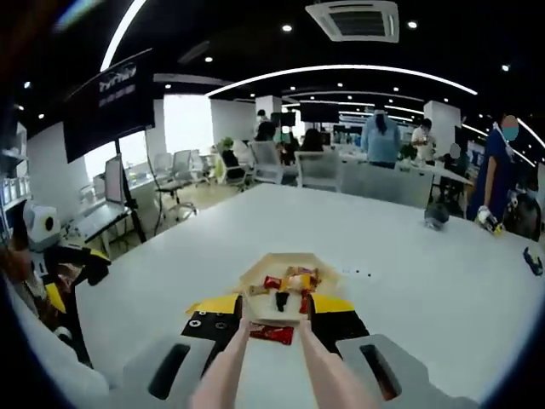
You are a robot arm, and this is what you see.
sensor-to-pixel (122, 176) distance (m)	0.543
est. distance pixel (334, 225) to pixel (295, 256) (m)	0.257
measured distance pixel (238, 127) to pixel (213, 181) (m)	2.716
